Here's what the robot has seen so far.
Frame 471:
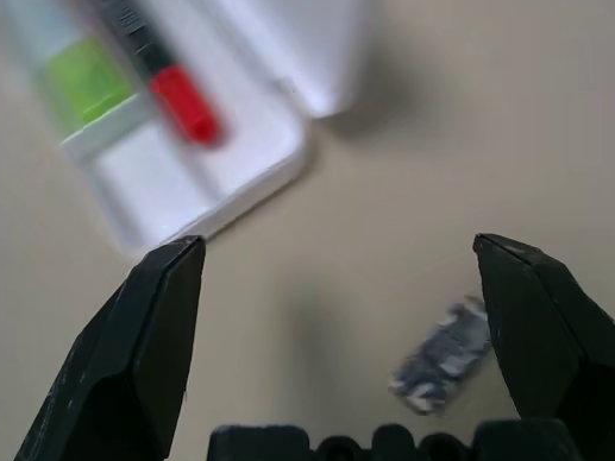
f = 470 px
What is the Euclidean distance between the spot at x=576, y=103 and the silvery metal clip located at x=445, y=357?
About 11.5 cm apart.
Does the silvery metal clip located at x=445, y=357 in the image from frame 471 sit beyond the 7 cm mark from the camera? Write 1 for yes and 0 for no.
1
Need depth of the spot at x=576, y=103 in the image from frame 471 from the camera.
About 18.5 cm from the camera.
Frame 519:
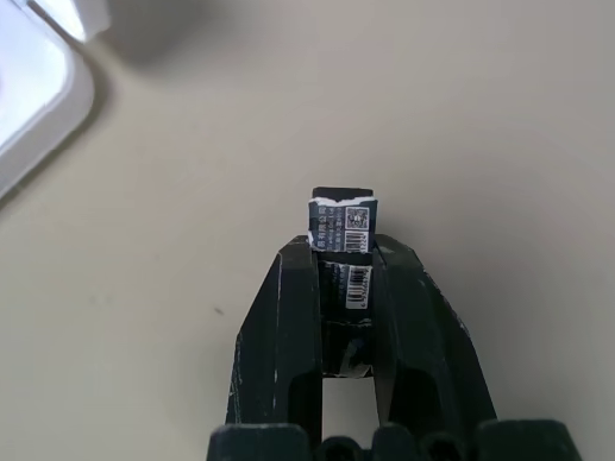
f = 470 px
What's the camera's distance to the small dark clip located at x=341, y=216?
That's 11.6 cm.
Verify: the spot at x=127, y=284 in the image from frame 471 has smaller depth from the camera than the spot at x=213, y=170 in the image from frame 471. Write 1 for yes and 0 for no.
1
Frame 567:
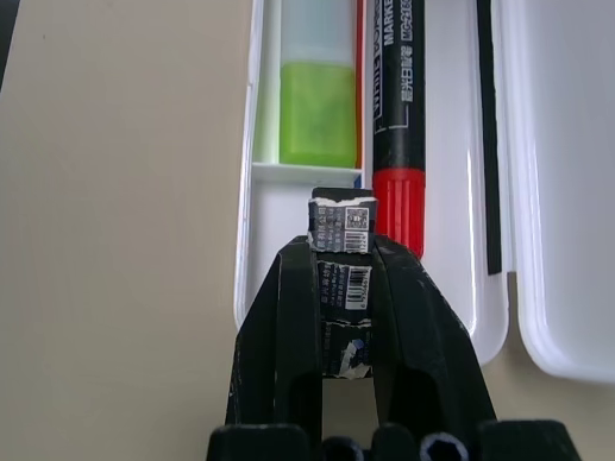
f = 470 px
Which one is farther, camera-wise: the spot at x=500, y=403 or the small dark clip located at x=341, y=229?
I'd go with the spot at x=500, y=403.
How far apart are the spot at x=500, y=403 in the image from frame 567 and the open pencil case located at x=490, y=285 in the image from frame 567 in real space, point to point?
They're about 3.9 cm apart.
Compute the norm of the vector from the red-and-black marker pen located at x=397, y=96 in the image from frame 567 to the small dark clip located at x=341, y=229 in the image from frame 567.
About 6.5 cm apart.
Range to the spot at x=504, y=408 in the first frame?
16.1 cm, roughly.
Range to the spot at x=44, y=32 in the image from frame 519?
14.8 cm, roughly.
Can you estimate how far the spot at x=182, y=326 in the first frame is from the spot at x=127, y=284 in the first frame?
Estimated: 1.6 cm.
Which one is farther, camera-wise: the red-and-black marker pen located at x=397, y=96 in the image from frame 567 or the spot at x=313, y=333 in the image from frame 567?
The red-and-black marker pen located at x=397, y=96 in the image from frame 567 is the farther one.
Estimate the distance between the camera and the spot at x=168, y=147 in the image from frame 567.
Approximately 16.1 cm.
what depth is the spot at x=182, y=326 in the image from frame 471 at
10.2 cm or so.
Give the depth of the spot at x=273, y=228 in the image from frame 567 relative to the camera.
The depth is 15.7 cm.
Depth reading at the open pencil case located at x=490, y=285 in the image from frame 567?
The depth is 15.6 cm.
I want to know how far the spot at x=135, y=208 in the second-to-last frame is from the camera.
That's 15.0 cm.
